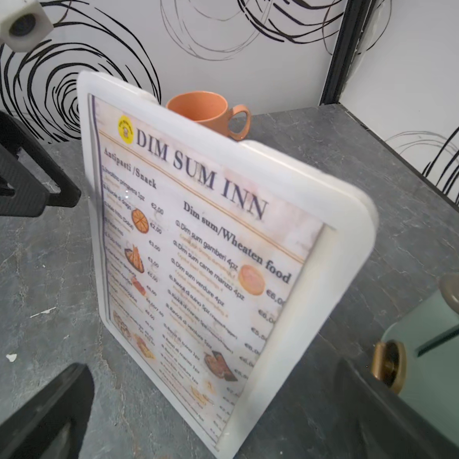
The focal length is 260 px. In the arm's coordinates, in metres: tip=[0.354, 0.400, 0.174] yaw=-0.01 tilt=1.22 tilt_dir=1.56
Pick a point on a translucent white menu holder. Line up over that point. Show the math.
Translucent white menu holder: pixel (234, 238)
Where the gripper would land: (210, 430)
Gap right in the image ~ 0.008 m
Gap up in the image ~ 0.047 m
Image right, in the arm's axes = (cos(yaw), sin(yaw)) = (cos(-0.01), sin(-0.01)) = (1.000, -0.010)
Image up, in the arm's axes = (-sin(yaw), cos(yaw)) = (0.010, 1.000)
Move = gap right * image right + gap up * image up = 0.008 * (1.000, -0.010) + 0.047 * (0.010, 1.000) = (0.008, 0.047) m
Goal = tip + move = (0.354, 0.400) + (0.008, 0.047) = (0.362, 0.447) m
Distance to move = sqrt(0.008**2 + 0.047**2) = 0.048 m
Lined up before the move (within 0.02 m)? 0.048 >= 0.02, so no
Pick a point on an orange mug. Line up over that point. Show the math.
Orange mug: pixel (201, 105)
Where the gripper would land: (210, 430)
Gap right in the image ~ -0.023 m
Gap up in the image ~ 0.376 m
Image right, in the arm's axes = (cos(yaw), sin(yaw)) = (cos(-0.01), sin(-0.01)) = (1.000, -0.010)
Image up, in the arm's axes = (-sin(yaw), cos(yaw)) = (0.010, 1.000)
Move = gap right * image right + gap up * image up = -0.023 * (1.000, -0.010) + 0.376 * (0.010, 1.000) = (-0.019, 0.376) m
Goal = tip + move = (0.354, 0.400) + (-0.019, 0.376) = (0.335, 0.776) m
Distance to move = sqrt((-0.019)**2 + 0.376**2) = 0.376 m
Lined up before the move (within 0.02 m)? 0.376 >= 0.02, so no
